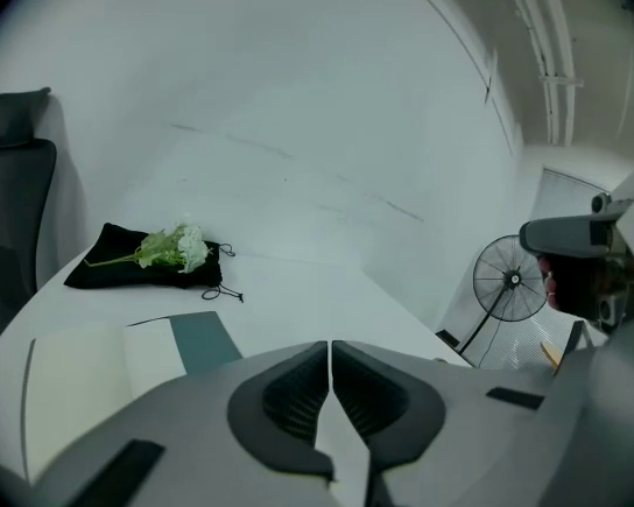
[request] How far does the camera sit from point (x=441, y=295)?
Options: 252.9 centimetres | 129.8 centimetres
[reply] 129.8 centimetres
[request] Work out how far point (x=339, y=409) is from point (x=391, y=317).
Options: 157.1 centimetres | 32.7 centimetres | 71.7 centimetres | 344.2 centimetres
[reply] 32.7 centimetres
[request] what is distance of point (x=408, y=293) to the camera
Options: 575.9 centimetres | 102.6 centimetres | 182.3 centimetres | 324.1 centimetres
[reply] 102.6 centimetres
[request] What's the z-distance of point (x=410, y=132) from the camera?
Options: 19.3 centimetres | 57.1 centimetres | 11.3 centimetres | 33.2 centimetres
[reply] 57.1 centimetres
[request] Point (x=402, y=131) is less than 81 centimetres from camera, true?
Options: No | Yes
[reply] Yes
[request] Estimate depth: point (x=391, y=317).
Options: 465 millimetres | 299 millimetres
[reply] 465 millimetres
